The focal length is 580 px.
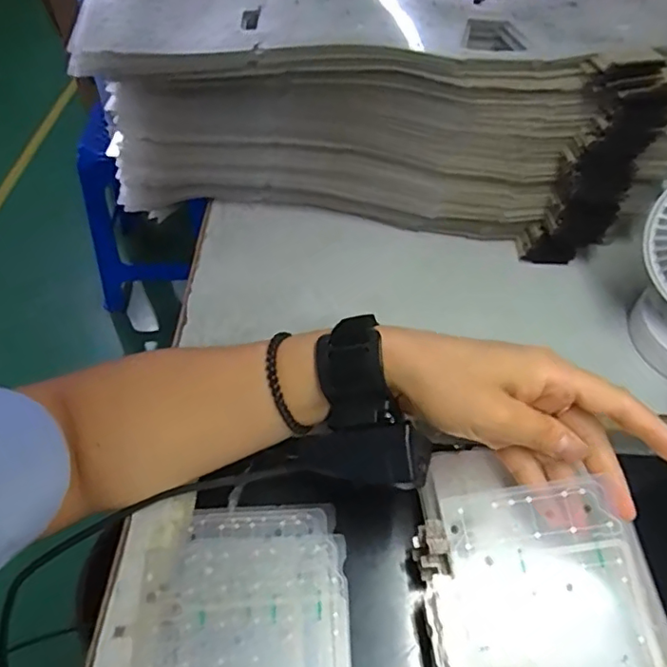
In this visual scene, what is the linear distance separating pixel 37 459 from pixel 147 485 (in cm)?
6.8

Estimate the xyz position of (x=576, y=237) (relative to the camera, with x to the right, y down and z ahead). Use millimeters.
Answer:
(202, -80, 476)

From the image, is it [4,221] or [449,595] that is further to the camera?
[4,221]

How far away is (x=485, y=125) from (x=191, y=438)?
31.0 cm

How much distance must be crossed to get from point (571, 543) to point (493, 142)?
293mm

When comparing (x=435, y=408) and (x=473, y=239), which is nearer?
(x=435, y=408)

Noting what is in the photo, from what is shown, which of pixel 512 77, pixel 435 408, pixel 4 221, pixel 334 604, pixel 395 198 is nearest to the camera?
pixel 435 408

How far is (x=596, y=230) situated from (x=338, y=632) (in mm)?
361

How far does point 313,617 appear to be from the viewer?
1.052 feet

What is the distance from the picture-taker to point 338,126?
0.46 metres

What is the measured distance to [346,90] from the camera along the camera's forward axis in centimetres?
43.5

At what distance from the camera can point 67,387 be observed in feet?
1.12

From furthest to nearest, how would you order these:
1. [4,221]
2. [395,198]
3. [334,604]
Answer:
1. [4,221]
2. [395,198]
3. [334,604]

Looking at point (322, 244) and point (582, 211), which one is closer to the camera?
point (582, 211)

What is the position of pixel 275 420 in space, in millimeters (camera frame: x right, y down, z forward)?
(-33, 50, 332)

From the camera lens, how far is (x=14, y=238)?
69.20 inches

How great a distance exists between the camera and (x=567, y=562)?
11.68 inches

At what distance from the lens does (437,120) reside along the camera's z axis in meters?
0.44

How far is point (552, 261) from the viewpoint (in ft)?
1.66

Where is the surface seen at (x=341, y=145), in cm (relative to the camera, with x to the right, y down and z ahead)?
(0.7, -15.4, 47.2)

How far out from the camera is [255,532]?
1.145 feet

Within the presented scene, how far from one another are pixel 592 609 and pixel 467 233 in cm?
31.8

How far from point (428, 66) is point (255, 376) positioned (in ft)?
0.84
